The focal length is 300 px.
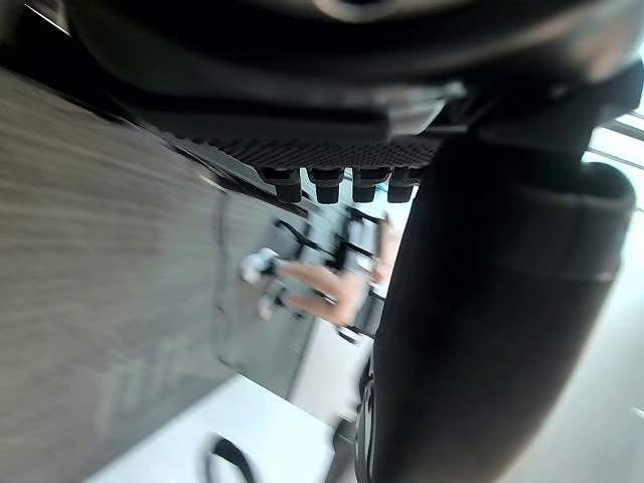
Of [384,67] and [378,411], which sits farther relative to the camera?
[378,411]

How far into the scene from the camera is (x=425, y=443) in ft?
0.212

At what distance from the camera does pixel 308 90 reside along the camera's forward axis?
1.85 inches

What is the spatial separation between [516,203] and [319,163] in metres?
0.047

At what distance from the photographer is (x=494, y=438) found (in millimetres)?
60

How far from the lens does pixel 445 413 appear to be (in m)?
0.061

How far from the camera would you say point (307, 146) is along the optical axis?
2.52 inches

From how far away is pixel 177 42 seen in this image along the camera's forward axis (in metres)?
0.042

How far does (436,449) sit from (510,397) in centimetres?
2.0

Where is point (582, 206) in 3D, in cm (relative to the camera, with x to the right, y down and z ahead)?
(3.7, -0.8, 4.5)

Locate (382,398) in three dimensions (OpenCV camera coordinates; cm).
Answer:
(1.1, 3.3, 7.0)

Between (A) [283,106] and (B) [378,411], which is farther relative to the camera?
(B) [378,411]

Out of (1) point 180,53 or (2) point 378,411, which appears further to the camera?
(2) point 378,411

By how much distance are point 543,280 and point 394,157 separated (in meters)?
0.039

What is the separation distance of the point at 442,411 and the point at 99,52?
0.284ft

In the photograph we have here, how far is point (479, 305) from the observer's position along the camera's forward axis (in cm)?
5.3

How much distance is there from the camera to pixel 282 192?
0.146m

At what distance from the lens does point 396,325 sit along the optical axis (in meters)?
0.065

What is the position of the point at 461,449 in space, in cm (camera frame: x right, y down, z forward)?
(2.6, 4.0, 6.3)

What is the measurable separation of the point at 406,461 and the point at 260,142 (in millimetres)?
78

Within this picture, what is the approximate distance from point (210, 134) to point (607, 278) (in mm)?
74
